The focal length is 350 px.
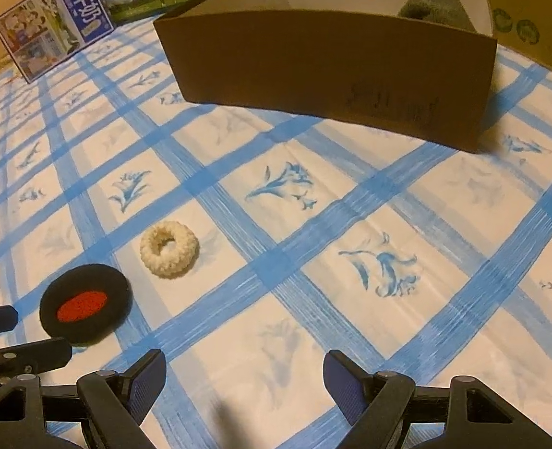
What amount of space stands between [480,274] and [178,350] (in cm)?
21.6

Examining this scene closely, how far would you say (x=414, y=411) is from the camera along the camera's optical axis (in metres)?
0.080

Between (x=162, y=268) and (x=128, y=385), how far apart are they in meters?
0.173

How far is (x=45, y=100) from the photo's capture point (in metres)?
0.594

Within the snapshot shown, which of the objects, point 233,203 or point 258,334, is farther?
point 233,203

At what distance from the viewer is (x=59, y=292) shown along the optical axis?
0.258 metres

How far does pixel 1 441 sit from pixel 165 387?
0.177 meters

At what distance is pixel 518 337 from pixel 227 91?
36.3cm

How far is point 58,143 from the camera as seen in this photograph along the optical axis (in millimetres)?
449

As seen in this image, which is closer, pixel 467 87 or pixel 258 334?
pixel 258 334

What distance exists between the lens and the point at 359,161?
30.8cm

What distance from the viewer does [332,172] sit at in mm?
304

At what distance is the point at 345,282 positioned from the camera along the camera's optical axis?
237mm

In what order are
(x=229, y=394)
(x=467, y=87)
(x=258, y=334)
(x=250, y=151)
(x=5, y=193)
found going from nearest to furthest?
(x=229, y=394), (x=258, y=334), (x=467, y=87), (x=250, y=151), (x=5, y=193)

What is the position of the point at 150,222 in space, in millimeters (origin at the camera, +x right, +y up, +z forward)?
(-111, 3, 304)

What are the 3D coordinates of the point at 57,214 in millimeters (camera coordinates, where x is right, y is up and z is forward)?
(-237, 17, 342)

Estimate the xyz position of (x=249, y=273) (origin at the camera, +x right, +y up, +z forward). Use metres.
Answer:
(-0.019, -0.034, 0.255)

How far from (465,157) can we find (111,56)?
69.2 centimetres

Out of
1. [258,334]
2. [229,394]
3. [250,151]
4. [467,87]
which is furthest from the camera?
[250,151]

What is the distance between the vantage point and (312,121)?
35.5 cm

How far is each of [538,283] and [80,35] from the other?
104.3 cm

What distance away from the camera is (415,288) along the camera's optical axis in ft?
0.738

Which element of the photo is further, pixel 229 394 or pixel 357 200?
pixel 357 200
